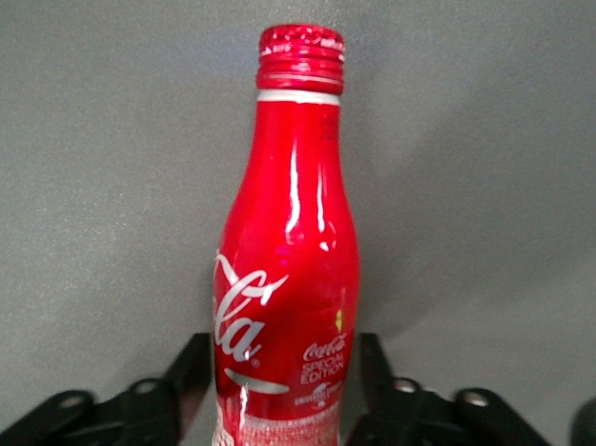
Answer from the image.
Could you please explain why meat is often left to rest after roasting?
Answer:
Resting lets the juices settle back through the meat, so it stays moister when it is cut.
How far does the camera sit from the red bottle at pixel <290, 232>?
Answer:
10.3 cm
need distance point <469, 321> to the red bottle at pixel <290, 232>
Answer:
10.8 cm
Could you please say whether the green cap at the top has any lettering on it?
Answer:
The cap is red, not green.
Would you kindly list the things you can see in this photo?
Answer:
There is a red Coca-Cola bottle, a pair of black gripper fingers and a plain grey surface.
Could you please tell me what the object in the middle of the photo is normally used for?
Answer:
Holding a drink
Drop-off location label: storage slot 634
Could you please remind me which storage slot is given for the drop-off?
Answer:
The drop-off is storage slot 634.
